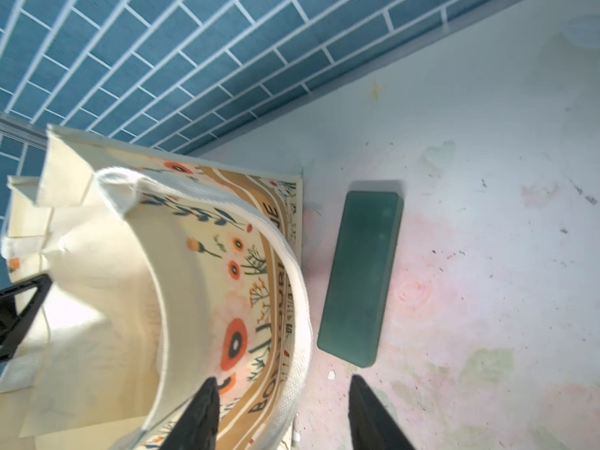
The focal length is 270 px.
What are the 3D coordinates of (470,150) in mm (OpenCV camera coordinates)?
(192, -79, 332)

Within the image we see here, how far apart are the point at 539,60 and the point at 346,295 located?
0.314 metres

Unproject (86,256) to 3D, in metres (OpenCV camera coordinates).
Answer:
(-0.262, 0.037, 0.309)

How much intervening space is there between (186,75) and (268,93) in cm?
14.5

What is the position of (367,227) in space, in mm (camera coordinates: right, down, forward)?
(81, 3, 344)

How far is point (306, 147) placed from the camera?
458 millimetres

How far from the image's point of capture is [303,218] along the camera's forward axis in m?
0.430

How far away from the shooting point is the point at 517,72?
326 millimetres

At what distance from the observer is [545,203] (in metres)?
0.288

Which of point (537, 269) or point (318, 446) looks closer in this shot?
point (537, 269)

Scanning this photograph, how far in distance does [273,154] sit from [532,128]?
0.343 m

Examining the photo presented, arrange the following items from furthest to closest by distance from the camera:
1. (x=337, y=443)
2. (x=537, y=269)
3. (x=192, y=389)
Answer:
(x=337, y=443) > (x=537, y=269) > (x=192, y=389)

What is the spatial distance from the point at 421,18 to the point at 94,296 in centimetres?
55.7

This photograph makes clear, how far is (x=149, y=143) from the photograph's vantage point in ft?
2.065

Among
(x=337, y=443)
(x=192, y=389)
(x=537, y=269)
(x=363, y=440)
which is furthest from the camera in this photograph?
(x=337, y=443)

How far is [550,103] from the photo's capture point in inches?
11.99

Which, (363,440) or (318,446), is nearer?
(363,440)

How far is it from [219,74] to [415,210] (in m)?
0.373

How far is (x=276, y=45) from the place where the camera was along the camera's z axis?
1.363 ft

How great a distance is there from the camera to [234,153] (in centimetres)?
54.8

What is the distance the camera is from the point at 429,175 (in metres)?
0.348

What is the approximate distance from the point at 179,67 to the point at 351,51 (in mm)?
280
